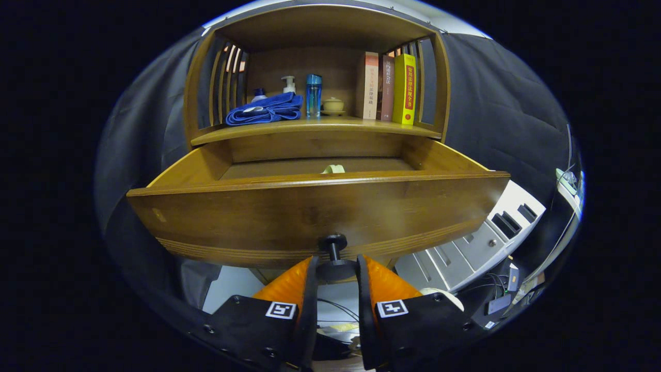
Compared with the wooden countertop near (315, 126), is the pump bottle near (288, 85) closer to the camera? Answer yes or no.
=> No.
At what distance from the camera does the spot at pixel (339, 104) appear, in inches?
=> Approx. 19.8 inches.
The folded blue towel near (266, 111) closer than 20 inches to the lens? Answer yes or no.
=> Yes.
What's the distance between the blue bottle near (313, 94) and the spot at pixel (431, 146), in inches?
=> Approx. 17.1 inches.
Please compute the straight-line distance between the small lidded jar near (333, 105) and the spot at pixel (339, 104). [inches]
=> Approx. 0.9 inches.
